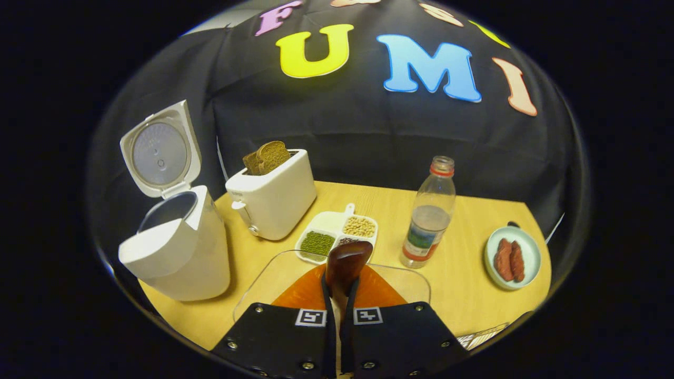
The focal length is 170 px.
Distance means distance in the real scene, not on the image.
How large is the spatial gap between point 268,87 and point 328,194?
0.552 meters

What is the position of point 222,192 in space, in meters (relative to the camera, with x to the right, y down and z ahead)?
(-0.601, 0.003, 0.736)

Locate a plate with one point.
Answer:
(529,258)

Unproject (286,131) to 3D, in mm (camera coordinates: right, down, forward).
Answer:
(-214, -277, 633)

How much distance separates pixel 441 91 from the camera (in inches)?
15.54

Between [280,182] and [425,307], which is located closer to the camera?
[425,307]

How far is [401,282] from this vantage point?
0.253m

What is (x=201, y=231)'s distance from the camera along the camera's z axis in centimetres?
21.4

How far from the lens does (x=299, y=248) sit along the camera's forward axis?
352 millimetres

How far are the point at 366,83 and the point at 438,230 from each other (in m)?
0.547

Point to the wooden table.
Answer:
(463, 295)

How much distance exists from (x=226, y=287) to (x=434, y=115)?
0.770 metres

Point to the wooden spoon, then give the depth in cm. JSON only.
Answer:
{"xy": [344, 263], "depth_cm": 9.3}

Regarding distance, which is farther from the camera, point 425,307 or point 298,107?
point 298,107

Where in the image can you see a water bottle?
(429, 218)

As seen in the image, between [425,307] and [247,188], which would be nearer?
[425,307]

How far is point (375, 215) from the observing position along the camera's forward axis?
1.434ft

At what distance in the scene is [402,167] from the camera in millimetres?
587

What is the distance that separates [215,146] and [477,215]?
1.114 metres

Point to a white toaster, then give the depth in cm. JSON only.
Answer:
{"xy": [273, 197], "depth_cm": 32.8}

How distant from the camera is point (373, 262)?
1.006 ft

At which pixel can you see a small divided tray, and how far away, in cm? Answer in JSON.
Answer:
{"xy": [331, 220], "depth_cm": 41.5}

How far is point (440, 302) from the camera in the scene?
191mm
